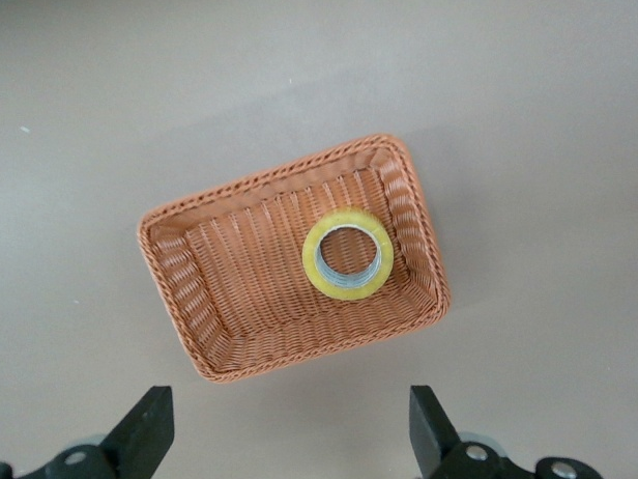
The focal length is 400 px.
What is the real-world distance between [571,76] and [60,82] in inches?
25.44

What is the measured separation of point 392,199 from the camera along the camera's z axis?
51.9cm

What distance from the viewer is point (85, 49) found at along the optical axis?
507mm

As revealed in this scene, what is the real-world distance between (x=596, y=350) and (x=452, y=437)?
1.909 ft

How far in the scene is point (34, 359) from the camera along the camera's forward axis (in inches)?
23.64

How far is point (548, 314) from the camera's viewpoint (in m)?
0.556

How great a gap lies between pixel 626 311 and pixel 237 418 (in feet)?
1.901

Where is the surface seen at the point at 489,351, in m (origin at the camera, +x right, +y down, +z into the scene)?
(0.244, 0.161, 0.571)

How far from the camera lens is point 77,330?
0.588 metres

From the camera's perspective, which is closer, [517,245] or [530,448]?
[517,245]

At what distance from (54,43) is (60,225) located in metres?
0.236

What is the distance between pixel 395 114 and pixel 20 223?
536 millimetres

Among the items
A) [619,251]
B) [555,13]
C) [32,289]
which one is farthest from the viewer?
[32,289]

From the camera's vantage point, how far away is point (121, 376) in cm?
60.1

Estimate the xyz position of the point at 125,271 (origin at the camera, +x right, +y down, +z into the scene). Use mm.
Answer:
(-274, 45, 566)

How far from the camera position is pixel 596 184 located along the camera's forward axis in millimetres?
517

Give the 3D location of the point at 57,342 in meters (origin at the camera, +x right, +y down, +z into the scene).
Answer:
(-0.392, 0.154, 0.593)

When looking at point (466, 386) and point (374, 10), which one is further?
point (466, 386)

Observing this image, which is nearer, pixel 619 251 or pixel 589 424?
pixel 619 251

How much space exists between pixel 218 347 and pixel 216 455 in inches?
8.09

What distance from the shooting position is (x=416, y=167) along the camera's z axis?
0.522 meters

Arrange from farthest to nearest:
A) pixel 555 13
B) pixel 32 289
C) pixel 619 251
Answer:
pixel 32 289 > pixel 619 251 > pixel 555 13

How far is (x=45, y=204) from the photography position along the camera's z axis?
55.0 centimetres
